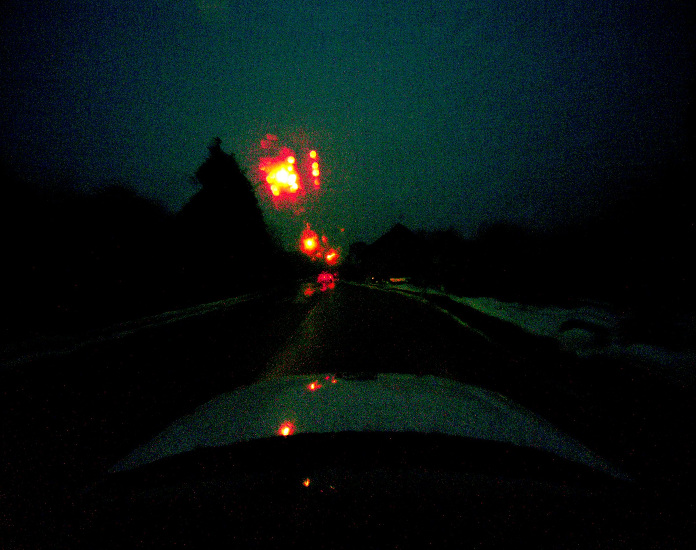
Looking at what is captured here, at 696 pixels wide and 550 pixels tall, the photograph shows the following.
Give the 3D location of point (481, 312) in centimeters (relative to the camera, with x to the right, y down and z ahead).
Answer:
(474, 141, 962)

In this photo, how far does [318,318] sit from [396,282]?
86.0 feet

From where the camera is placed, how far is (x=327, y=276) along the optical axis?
48.4 meters

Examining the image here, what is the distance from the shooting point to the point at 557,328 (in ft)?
21.4

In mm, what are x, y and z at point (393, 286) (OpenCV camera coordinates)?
(4659, 1424, 29607)

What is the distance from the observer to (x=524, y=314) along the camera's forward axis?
8.61 metres

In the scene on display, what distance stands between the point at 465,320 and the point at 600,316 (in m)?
4.57

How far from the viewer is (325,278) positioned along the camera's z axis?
48475 millimetres

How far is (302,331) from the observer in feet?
23.4

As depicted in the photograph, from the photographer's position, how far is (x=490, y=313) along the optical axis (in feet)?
30.1

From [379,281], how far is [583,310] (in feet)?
96.7

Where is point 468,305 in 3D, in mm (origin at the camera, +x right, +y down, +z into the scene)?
(5143, 1403, 11557)

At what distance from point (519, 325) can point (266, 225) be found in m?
19.2

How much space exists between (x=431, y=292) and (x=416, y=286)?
756 centimetres

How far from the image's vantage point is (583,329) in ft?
20.7

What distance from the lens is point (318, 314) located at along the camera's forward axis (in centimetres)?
1020

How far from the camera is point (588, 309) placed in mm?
9907

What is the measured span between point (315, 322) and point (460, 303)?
305 inches
